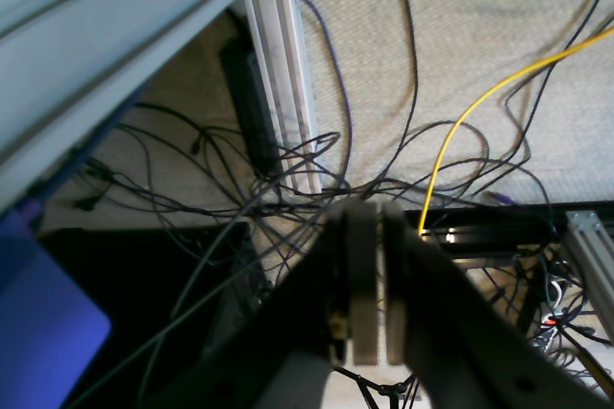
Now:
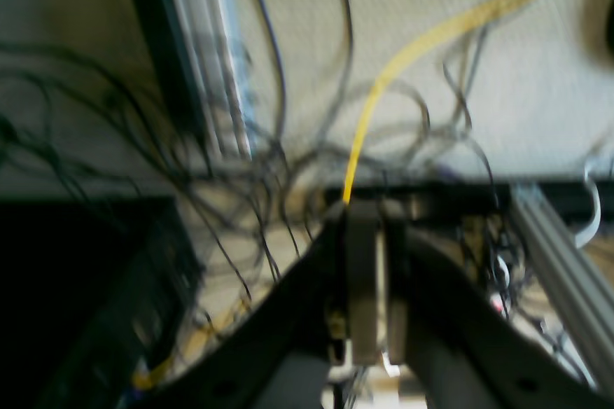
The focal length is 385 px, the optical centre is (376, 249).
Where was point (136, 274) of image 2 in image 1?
[221, 301]
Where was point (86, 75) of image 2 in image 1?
[175, 125]
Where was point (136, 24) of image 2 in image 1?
[220, 80]
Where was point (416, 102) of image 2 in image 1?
[477, 135]
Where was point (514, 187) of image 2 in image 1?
[570, 213]
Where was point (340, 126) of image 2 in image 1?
[402, 160]
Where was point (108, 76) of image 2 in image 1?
[194, 125]
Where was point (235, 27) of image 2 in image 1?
[309, 79]
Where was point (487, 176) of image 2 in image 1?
[544, 203]
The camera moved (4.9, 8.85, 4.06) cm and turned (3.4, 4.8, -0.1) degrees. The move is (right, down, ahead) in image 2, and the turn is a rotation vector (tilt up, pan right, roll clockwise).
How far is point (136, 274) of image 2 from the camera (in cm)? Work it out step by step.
Match in image 1: (221, 301)
Lens distortion: small
Corrected for the turn = (221, 301) rotated by (-3.4, -4.8, 0.1) degrees = (180, 327)
Disparity in y = 327 - 274 = 53 px
Pixels from centre = 327 - 249 = 78 px
Depth = (focal length * move down - pixels from centre * move ahead) / disparity = (385 * 8.85 - 78 * 4.06) / 53 = (3407.25 - 316.68) / 53 = 3090.57 / 53 = 58.3 cm
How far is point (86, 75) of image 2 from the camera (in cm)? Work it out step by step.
Match in image 1: (175, 125)
Lens distortion: small
Corrected for the turn = (175, 125) rotated by (-3.4, -4.8, 0.1) degrees = (136, 144)
Disparity in y = 144 - 75 = 69 px
Pixels from centre = 144 - 249 = -105 px
Depth = (focal length * move down - pixels from centre * move ahead) / disparity = (385 * 8.85 - (-105) * 4.06) / 69 = (3407.25 - (-426.3)) / 69 = 3833.55 / 69 = 55.6 cm
